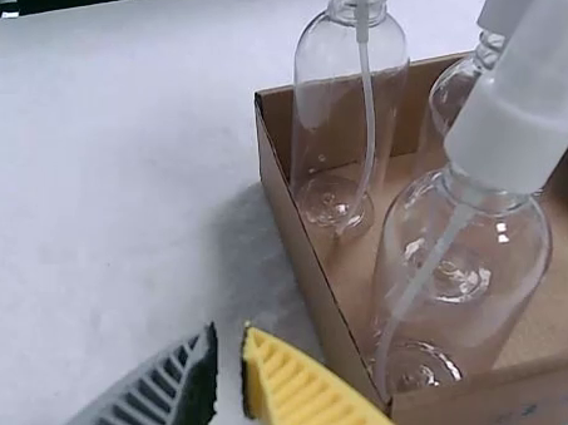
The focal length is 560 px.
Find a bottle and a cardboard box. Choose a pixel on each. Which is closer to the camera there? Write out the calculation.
Bottle: at (351, 60), depth ≈ 20.8 cm
Cardboard box: at (557, 374), depth ≈ 17.3 cm
Compare the depths: 17.3 < 20.8
Answer: cardboard box
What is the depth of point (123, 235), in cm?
28.5
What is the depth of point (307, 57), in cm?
21.5
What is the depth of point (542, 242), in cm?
15.4
